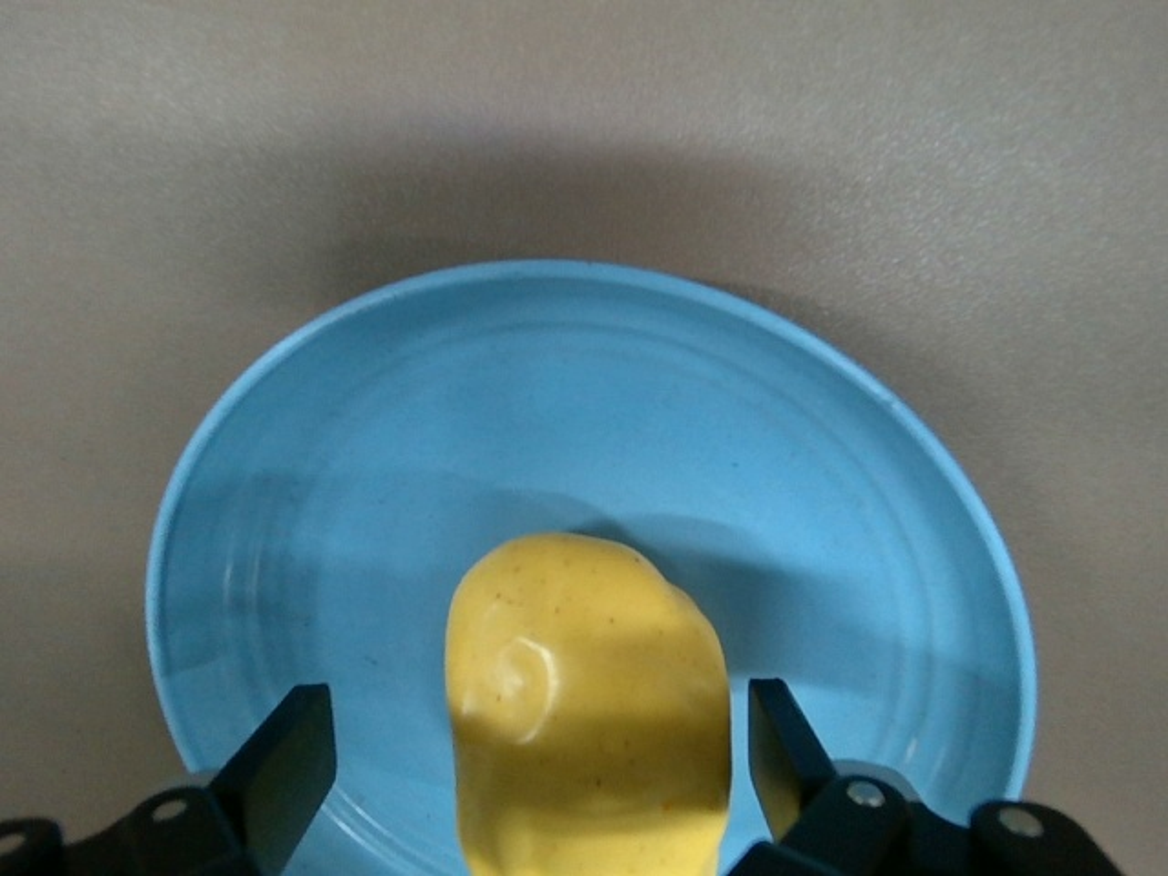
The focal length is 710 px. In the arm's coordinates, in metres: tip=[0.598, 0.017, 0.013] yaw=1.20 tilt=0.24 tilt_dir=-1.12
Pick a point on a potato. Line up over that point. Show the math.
Potato: at (586, 703)
Going straight down, the gripper lands at: (542, 697)
Gap right in the picture ≈ 0.015 m
Gap up in the picture ≈ 0.017 m
Picture right, in the arm's axes = (cos(yaw), sin(yaw)) = (cos(1.20), sin(1.20)) = (0.362, 0.932)
Picture up, in the arm's axes = (-sin(yaw), cos(yaw)) = (-0.932, 0.362)
Move = gap right × picture right + gap up × picture up = 0.015 × (0.362, 0.932) + 0.017 × (-0.932, 0.362) = (-0.010, 0.020) m
Target = tip + move = (0.598, 0.017) + (-0.010, 0.020) = (0.588, 0.037) m
Length of the move = √((-0.010)² + 0.020²) = 0.022 m
Lined up already (within 0.02 m)? 0.022 ≥ 0.02, so no
